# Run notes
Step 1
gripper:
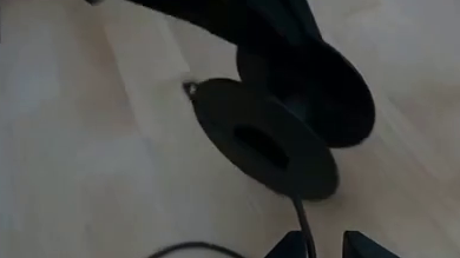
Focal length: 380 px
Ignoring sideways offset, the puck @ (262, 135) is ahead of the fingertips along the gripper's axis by 6.0 cm.
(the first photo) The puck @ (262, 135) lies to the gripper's left.
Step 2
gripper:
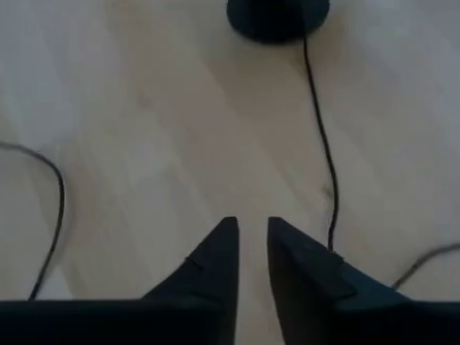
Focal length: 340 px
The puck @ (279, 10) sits 21.0 cm from the camera.
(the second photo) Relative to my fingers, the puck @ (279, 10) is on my right.
